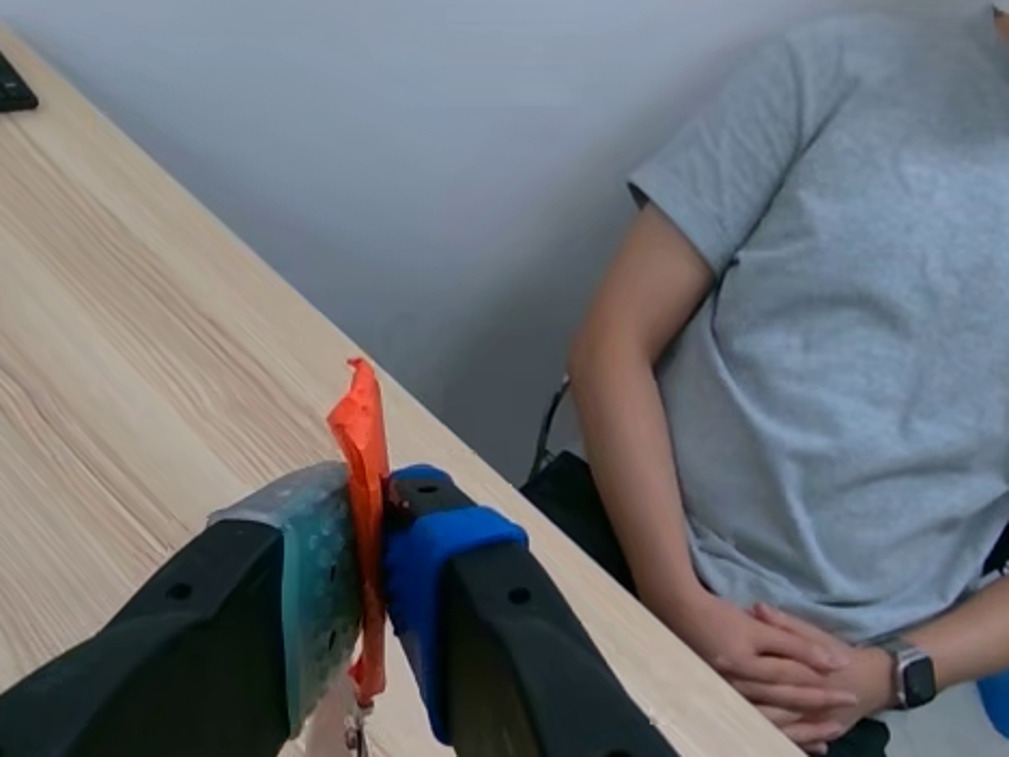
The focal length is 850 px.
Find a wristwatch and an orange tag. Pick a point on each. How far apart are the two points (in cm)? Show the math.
Wristwatch: pixel (913, 672), depth ≈ 71.6 cm
Orange tag: pixel (368, 467), depth ≈ 12.1 cm
Gap in the image plane ≈ 43.8 cm
Depth gap = 71.6 - 12.1 = 59.5 cm
Straight-line distance = √(gap in the image plane² + depth gap²) = √(43.8² + 59.5²) = 73.9 cm
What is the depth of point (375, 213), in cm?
93.2
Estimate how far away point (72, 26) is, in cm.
76.5
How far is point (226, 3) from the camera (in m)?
0.761
